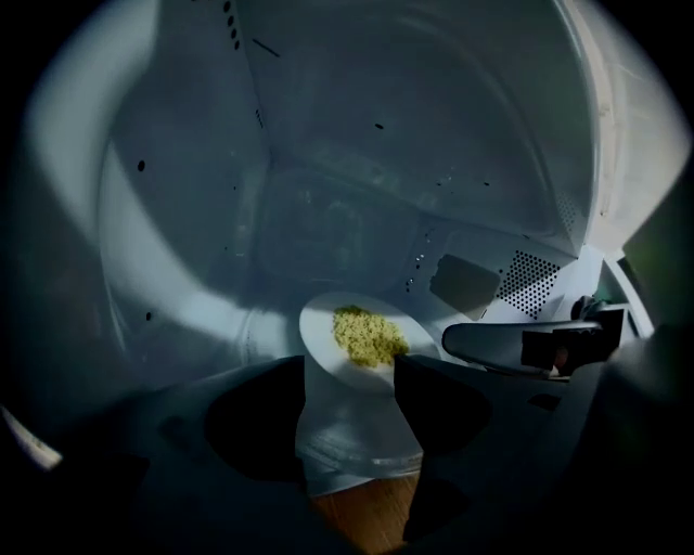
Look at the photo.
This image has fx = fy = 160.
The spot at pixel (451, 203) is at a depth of 19.2 centimeters.
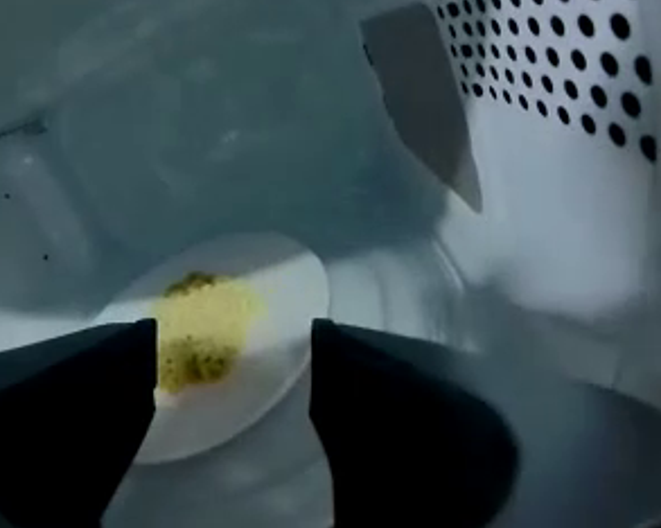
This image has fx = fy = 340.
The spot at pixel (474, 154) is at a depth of 9.5 centimeters.
